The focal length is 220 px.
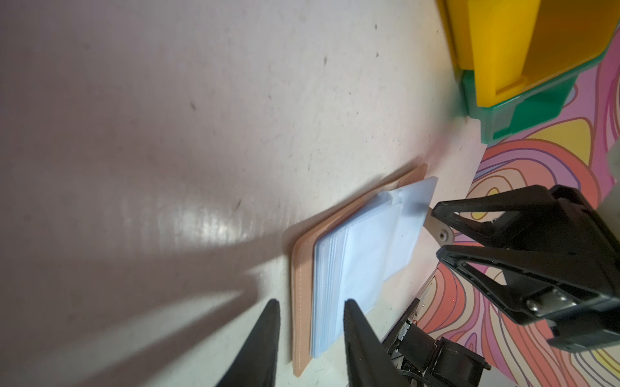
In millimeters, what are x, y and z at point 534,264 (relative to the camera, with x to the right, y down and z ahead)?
(152, 47, 147)

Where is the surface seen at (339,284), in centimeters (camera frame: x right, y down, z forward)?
(1.8, 5.5, 13.4)

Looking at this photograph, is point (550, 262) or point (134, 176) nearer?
point (134, 176)

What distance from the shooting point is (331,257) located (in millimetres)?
118

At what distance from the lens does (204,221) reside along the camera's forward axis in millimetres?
67

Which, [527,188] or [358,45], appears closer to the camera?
[358,45]

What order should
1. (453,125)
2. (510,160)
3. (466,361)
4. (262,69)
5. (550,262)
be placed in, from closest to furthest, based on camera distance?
(262,69)
(550,262)
(453,125)
(466,361)
(510,160)

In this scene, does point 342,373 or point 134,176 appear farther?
point 342,373

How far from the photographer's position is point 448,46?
0.507 ft

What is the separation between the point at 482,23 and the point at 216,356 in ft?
0.627

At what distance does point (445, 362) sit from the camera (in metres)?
0.389

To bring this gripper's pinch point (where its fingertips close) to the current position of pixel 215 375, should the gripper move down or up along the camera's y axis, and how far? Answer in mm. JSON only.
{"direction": "down", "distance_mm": 26}

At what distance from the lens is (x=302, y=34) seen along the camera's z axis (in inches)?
2.66

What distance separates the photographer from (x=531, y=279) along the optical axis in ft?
0.491

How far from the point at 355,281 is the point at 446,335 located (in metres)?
0.775

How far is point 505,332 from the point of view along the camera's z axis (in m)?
0.592

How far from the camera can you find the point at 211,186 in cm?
6.5

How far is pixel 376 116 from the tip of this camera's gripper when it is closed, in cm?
9.7

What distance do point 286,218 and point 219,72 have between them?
2.23 inches

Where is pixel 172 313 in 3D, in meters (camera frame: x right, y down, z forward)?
(-0.045, 0.037, 0.070)

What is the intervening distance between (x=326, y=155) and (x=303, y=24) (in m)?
0.046

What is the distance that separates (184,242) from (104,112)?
3.7 cm

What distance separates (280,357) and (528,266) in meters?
0.175

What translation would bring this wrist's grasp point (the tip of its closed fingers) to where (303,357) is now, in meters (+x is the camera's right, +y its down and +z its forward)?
(-0.004, 0.051, 0.047)

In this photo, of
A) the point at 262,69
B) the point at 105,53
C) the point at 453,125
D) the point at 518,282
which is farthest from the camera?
the point at 453,125

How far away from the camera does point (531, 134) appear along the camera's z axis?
53.6cm

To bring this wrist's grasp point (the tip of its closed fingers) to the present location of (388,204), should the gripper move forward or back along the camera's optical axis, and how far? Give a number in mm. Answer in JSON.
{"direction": "forward", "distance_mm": 45}
